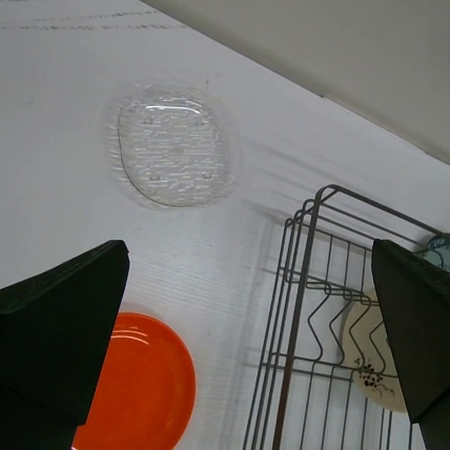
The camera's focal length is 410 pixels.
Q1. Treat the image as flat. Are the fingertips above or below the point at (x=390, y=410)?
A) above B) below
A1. A)

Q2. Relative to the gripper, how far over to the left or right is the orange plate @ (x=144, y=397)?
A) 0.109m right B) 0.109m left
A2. B)

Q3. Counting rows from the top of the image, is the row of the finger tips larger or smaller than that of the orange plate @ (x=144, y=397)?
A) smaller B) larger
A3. A)

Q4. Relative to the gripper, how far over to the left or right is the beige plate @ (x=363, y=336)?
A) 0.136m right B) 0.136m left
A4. A)

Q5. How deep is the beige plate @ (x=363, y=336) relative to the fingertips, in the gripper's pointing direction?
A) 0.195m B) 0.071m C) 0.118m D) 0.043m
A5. C)

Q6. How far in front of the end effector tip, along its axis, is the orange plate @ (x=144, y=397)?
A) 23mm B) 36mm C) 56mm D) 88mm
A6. A)

